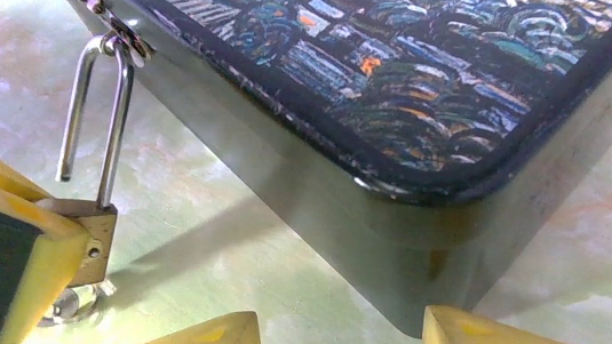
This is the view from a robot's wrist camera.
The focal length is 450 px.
Is the pointing axis of your fingers within 3 centimetres of the painted tin box near <399, 18>? True or false?
False

Along the gripper's axis, how far is the painted tin box near <399, 18> ahead of the jaws in cm?
Approx. 1.1 centimetres

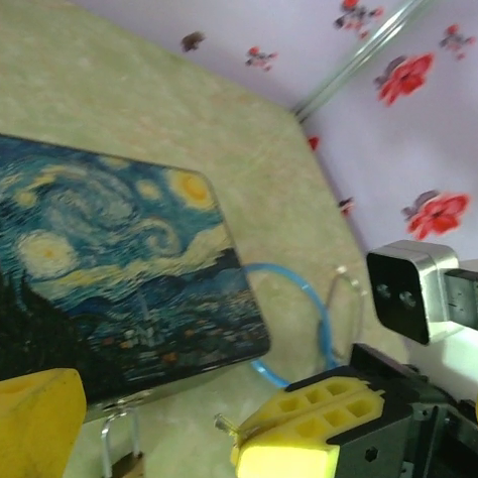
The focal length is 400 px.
Along the gripper's axis, how far is the padlock near <120, 460> ahead of the jaws in cm?
Approx. 8.5 centimetres

